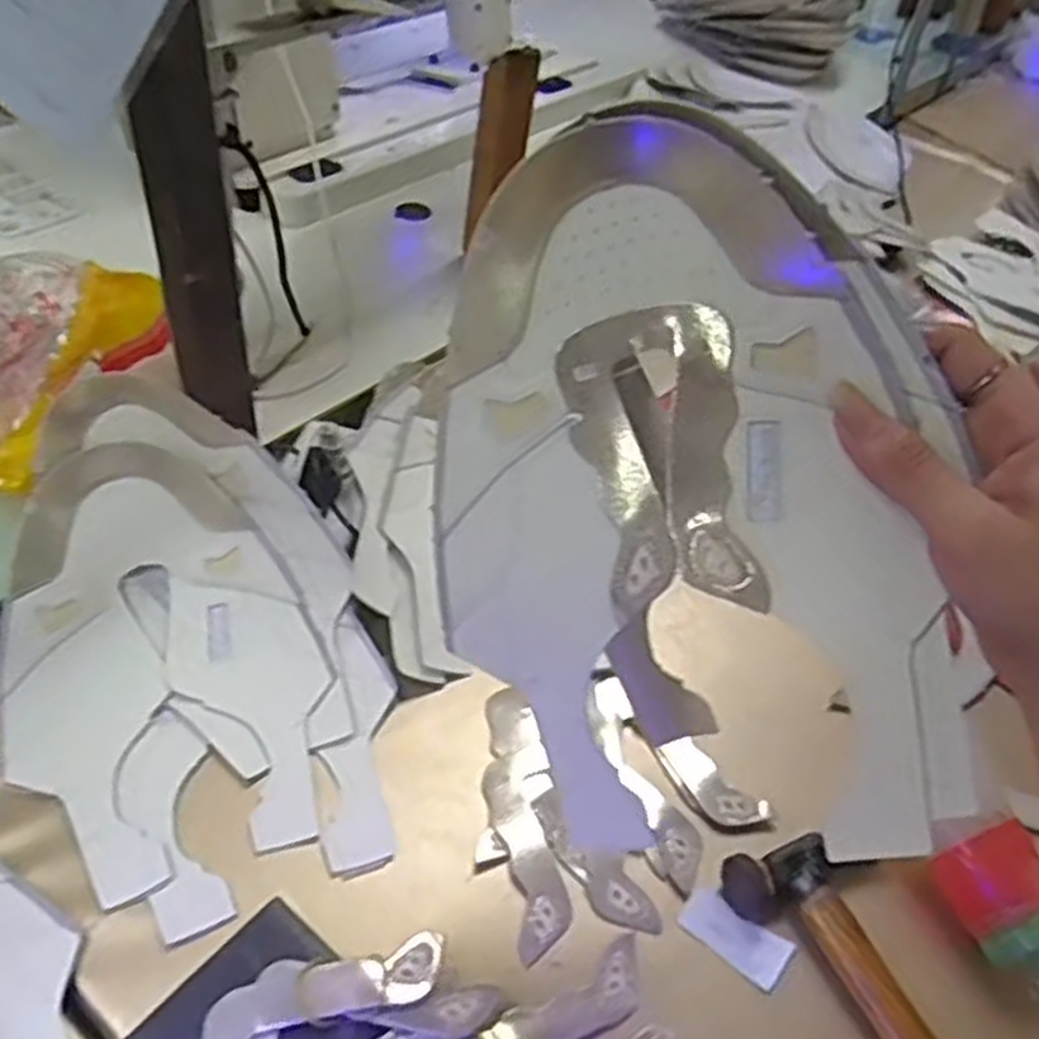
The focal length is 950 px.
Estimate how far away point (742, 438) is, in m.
0.322
